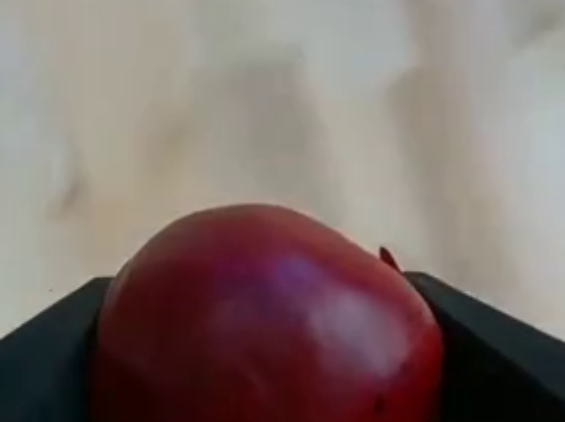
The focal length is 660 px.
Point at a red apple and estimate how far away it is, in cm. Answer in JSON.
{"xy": [266, 382], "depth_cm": 7.3}
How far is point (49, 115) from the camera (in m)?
0.224
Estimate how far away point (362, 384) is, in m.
0.074
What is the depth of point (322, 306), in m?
0.076
